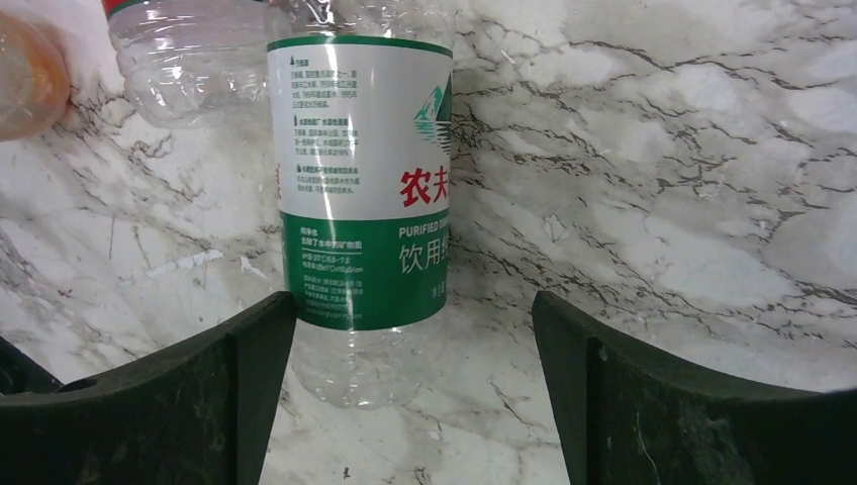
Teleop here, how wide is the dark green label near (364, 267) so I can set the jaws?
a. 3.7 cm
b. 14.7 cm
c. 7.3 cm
a
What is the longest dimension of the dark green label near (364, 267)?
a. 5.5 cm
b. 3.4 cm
a
